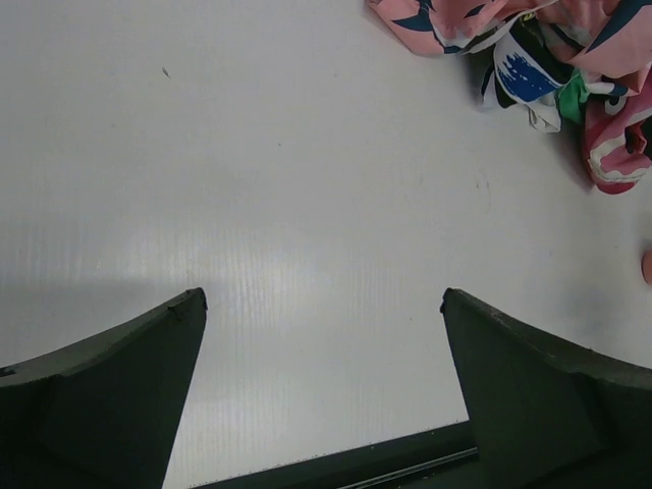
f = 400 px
Prompt: What's the length of the vector from pixel <381, 397> to pixel <313, 255>, in centimeters? Number only.
Response: 13.3

Prompt: Camera distance of pixel <381, 397>, in centimeters? Number only.
Response: 32.9

Prompt: Tell me: pixel <533, 437> or pixel <313, 255>, which is nearer the camera?
Response: pixel <533, 437>

